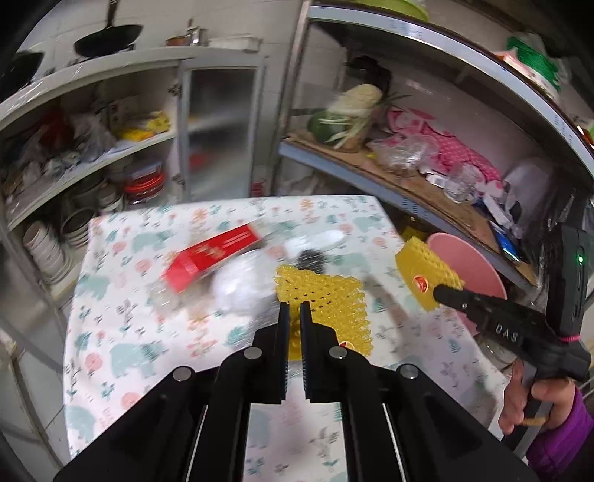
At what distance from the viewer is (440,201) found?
465 mm

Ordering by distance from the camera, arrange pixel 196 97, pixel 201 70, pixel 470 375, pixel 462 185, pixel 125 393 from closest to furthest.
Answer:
1. pixel 125 393
2. pixel 470 375
3. pixel 462 185
4. pixel 201 70
5. pixel 196 97

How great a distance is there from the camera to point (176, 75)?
1.889 feet

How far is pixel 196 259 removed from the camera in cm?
17.5

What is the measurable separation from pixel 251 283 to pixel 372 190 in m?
0.42

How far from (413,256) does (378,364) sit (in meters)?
0.12

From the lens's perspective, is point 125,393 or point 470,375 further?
point 470,375

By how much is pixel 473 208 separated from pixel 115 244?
835mm

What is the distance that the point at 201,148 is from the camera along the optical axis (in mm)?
746

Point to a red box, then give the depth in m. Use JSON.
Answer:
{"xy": [211, 255], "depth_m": 0.189}

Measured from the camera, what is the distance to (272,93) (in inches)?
19.42

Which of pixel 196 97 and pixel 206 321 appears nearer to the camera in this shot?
pixel 206 321

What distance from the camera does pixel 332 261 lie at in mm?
316

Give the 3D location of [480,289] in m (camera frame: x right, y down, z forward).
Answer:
(0.425, 0.087, 0.392)

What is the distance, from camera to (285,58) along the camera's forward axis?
0.42 meters

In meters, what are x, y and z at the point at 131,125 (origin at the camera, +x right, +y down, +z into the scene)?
(-0.730, -0.561, 0.710)

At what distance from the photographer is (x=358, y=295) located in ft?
0.55

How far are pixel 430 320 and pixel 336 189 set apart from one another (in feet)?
1.88
